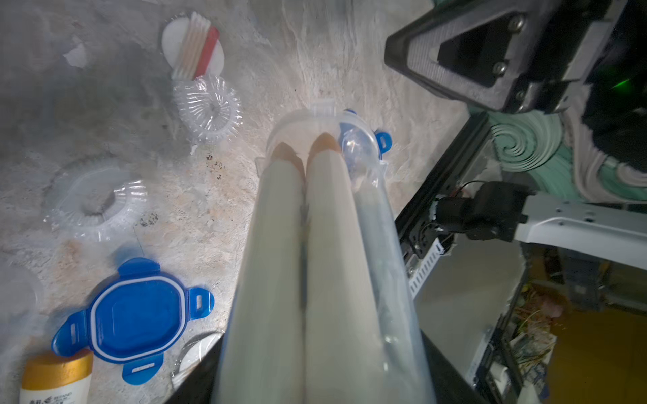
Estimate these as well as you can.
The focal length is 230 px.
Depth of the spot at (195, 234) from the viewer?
The depth is 258 mm.

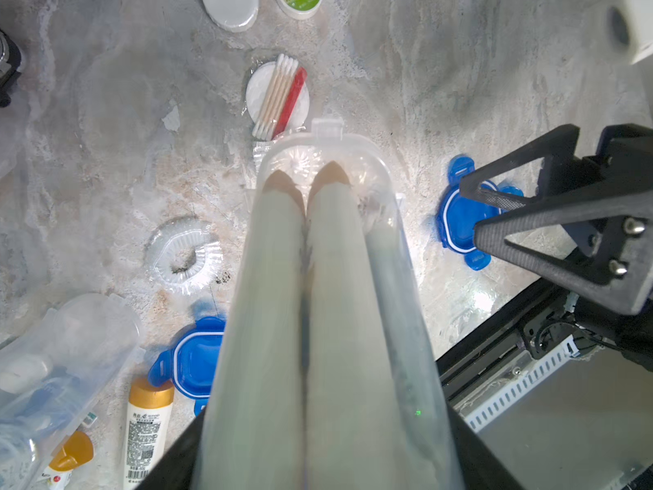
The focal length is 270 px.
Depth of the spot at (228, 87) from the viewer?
The depth is 255 mm.

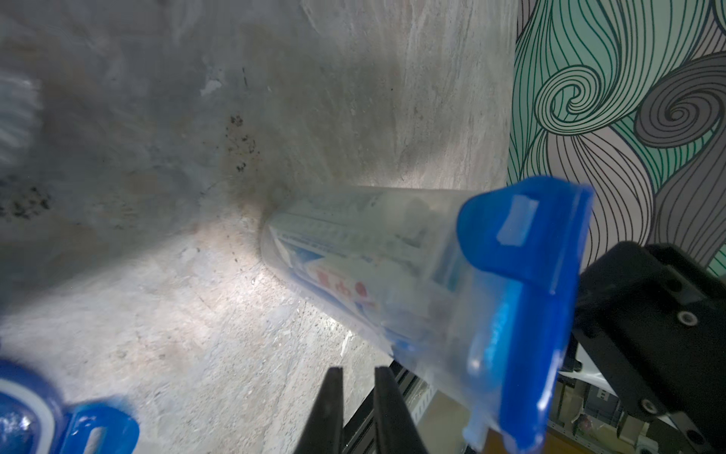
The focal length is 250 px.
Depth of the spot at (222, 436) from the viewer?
The depth is 164 mm.

